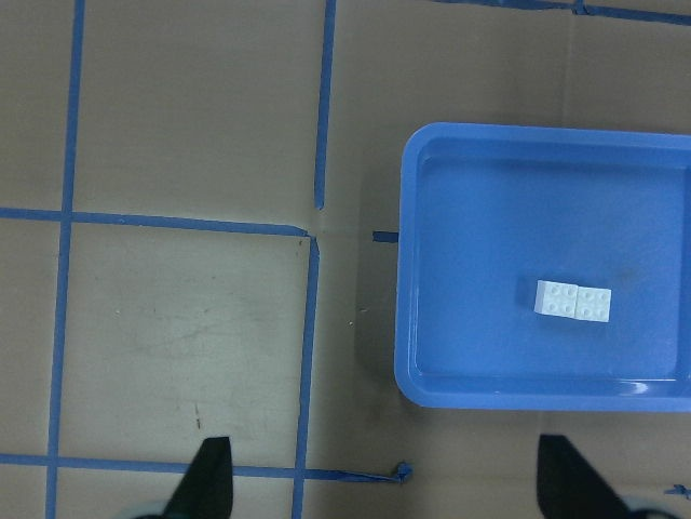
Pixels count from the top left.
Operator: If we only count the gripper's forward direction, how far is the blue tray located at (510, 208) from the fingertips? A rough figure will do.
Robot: 36 cm
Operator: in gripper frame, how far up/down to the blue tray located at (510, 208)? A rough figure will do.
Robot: 7 cm up
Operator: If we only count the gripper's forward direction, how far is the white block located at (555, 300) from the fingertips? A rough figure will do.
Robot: 33 cm
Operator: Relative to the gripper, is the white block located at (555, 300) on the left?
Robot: no
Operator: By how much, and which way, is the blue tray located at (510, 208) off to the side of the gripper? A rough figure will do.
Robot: 15 cm right
